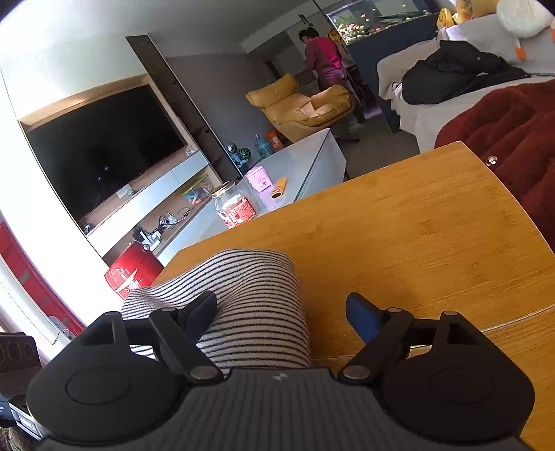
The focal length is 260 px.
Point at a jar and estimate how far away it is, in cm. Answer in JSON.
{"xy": [236, 207], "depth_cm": 76.7}
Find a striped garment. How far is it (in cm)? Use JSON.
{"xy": [257, 328], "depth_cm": 11.3}
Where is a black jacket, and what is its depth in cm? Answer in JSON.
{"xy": [457, 69], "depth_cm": 59.6}
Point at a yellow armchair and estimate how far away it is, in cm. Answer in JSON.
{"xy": [297, 115], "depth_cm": 201.1}
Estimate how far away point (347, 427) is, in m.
0.038
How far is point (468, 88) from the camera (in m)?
0.601
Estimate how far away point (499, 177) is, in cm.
18.8
